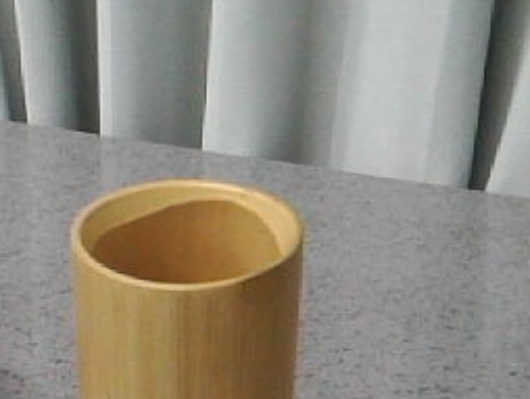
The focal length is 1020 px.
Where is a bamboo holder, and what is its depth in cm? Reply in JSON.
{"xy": [186, 266], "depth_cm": 39.6}
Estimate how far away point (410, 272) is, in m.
0.584
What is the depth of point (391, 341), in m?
0.522
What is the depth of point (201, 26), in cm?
75.7
